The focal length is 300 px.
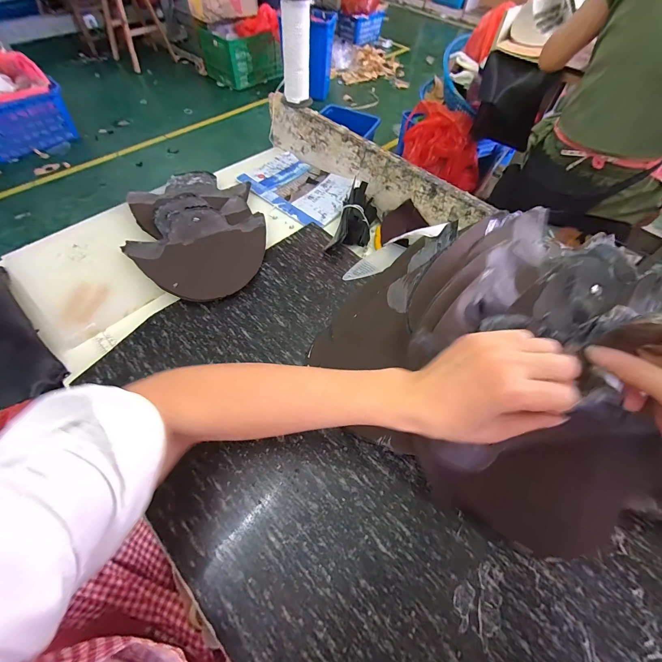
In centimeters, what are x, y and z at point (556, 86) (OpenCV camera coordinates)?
(89.7, -97.2, 120.0)

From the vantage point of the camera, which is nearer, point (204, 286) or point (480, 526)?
point (480, 526)

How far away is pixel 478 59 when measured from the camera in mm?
1330

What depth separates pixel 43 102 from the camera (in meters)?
1.43

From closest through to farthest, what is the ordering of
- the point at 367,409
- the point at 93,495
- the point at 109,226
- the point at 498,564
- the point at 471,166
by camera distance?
the point at 93,495 < the point at 367,409 < the point at 498,564 < the point at 109,226 < the point at 471,166

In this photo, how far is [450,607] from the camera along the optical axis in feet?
0.84

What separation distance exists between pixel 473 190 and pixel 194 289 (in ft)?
5.32

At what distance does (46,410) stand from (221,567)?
7.42 inches

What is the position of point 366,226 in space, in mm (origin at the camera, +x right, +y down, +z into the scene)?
(60, -175, 505)

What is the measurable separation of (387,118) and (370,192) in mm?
2029

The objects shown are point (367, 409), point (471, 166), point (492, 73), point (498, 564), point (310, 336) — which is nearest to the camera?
point (367, 409)

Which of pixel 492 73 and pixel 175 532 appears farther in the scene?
pixel 492 73

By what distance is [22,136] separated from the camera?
1.54 metres

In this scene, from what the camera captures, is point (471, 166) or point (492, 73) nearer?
point (492, 73)

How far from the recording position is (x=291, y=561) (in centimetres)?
26.7

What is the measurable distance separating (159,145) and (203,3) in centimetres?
98.6

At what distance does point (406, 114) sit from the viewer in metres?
1.54

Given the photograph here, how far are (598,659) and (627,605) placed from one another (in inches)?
2.10

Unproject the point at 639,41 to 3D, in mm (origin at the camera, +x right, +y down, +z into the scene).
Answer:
(653, -611, 638)

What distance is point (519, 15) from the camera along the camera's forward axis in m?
1.02

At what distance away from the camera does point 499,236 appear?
0.32 metres

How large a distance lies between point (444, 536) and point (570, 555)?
11.6 cm

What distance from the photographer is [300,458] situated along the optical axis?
0.31 meters
